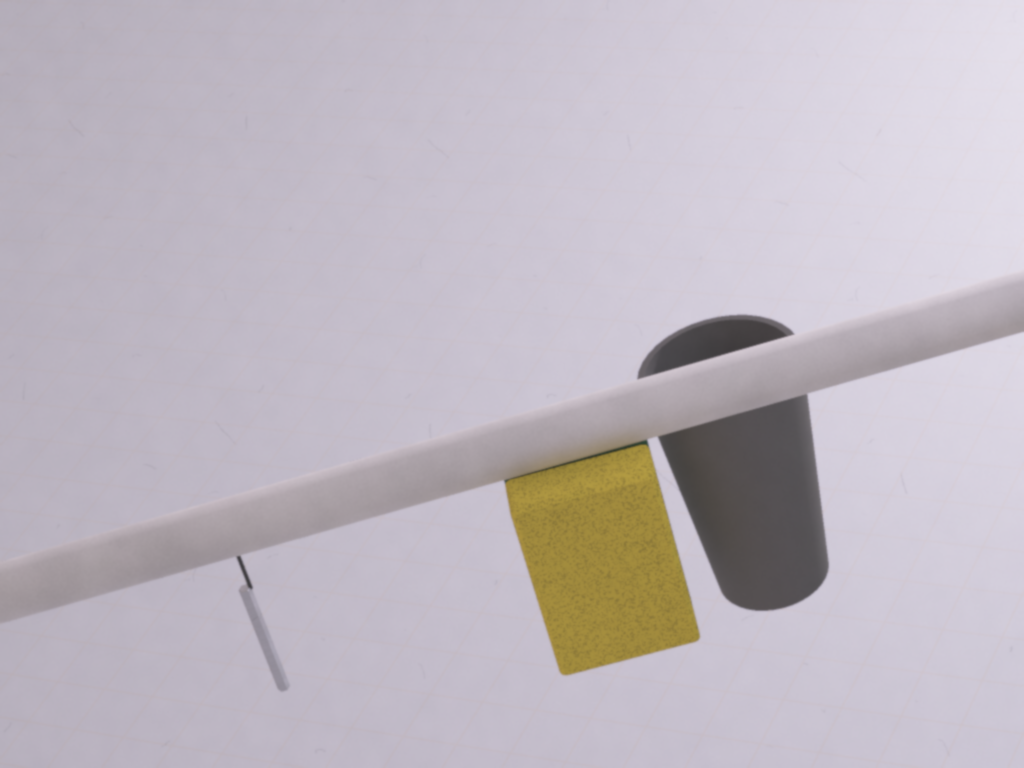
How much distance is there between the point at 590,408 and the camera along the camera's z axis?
1203 mm

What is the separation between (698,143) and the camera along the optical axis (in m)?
2.086

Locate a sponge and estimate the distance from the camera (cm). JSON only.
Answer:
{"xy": [602, 558], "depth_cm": 121.6}

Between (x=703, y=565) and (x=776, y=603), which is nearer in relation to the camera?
(x=776, y=603)

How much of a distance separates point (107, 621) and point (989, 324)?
0.783 metres

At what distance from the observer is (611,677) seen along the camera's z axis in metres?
1.696

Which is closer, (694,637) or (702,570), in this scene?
(694,637)

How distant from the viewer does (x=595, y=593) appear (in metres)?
1.226

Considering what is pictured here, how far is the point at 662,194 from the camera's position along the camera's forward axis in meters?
2.049

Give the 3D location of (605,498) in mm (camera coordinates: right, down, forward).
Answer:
(35, 43, 1200)

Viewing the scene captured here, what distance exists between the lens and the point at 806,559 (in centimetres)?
127.1

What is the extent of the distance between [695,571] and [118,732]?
1.090 feet

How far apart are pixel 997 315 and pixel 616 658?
0.661 feet

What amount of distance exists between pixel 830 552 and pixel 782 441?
51.3 cm

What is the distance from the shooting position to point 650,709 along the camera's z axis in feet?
5.474

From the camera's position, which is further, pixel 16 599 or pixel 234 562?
pixel 234 562

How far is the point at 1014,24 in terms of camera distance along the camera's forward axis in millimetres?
2106

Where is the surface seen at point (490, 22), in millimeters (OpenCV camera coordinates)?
(-15, -260, 2279)
